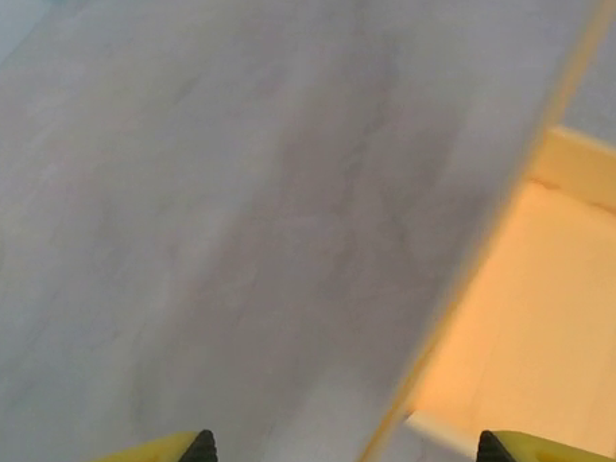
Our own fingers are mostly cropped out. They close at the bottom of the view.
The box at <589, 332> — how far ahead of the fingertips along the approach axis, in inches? Around 5.9 inches to go.
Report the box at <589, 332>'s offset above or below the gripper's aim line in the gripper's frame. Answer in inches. Go 2.9 inches down.
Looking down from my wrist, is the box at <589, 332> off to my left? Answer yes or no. no
